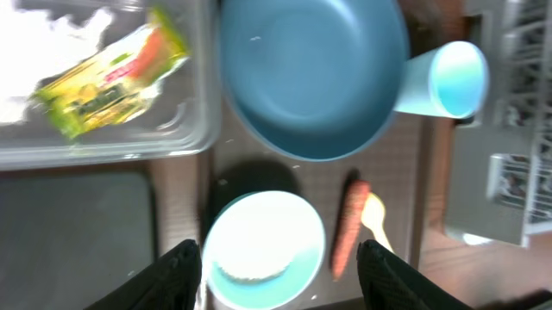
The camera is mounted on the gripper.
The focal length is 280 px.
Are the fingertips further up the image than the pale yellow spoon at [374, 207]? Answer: no
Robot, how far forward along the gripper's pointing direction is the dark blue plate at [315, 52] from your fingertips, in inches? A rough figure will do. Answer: 10 inches
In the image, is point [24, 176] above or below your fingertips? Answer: above
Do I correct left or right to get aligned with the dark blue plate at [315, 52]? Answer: right
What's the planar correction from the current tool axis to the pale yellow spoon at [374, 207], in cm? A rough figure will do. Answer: right by 12 centimetres, then down by 14 centimetres
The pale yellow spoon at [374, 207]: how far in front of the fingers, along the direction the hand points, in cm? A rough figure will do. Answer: 22 centimetres
